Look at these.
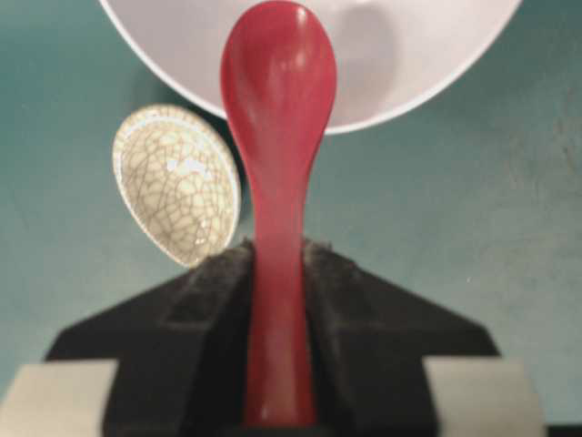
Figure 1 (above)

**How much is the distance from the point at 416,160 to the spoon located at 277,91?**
approximately 124 mm

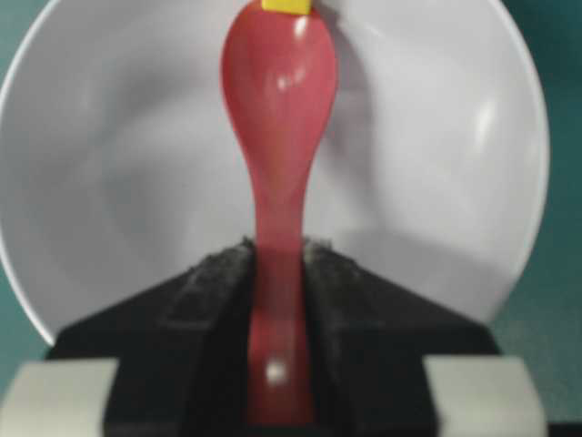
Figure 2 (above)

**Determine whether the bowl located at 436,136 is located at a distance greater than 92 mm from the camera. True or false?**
true

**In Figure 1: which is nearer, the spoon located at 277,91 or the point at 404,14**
the spoon located at 277,91

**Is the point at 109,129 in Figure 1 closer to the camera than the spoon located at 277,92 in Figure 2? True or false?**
false

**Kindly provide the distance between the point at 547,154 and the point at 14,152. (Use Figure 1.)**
approximately 276 mm

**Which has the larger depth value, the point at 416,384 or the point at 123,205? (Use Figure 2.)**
the point at 123,205

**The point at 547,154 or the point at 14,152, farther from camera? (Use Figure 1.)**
the point at 14,152

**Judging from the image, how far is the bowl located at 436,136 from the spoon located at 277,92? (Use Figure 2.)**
approximately 56 mm

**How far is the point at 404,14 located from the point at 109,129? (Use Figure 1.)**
approximately 165 mm

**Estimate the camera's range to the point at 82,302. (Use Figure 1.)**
approximately 373 mm

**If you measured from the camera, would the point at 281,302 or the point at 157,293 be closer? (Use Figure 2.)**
the point at 157,293

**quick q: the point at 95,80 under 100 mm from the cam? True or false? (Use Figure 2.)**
false

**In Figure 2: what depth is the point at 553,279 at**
approximately 226 mm

